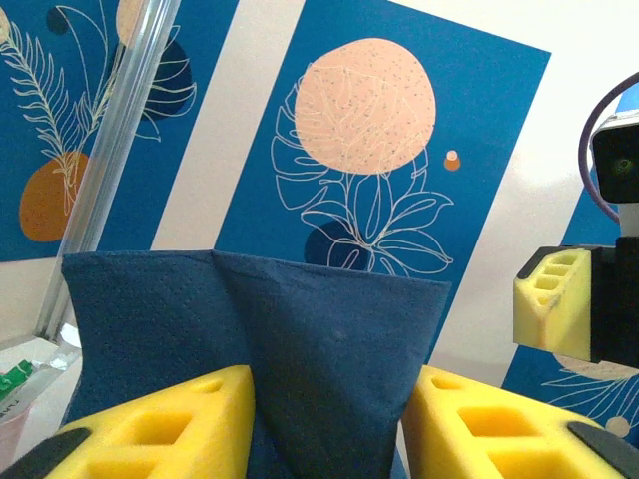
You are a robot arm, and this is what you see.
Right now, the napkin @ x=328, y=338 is 0.018m from the gripper tips.
